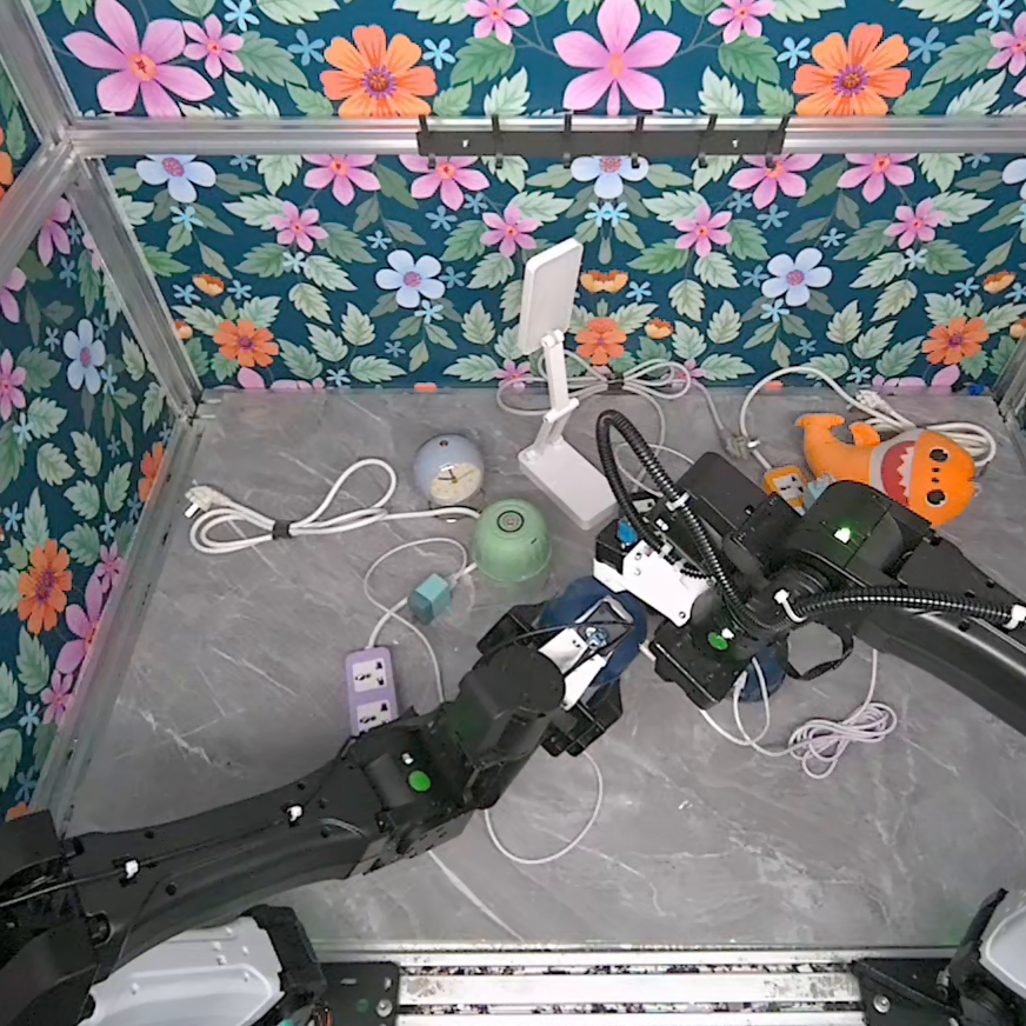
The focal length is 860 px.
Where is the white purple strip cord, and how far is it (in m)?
(361, 491), 1.115 m
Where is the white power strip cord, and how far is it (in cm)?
(875, 408), 118.3 cm
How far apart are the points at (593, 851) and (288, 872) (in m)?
0.406
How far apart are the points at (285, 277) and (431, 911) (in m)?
0.765
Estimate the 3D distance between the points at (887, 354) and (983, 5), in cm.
47.1
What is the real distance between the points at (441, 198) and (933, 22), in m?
0.557
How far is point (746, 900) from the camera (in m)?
0.810
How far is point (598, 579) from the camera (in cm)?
68.6
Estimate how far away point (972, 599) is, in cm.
47.3
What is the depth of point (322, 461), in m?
1.155
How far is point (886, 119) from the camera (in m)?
0.952
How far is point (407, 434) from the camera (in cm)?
119.2
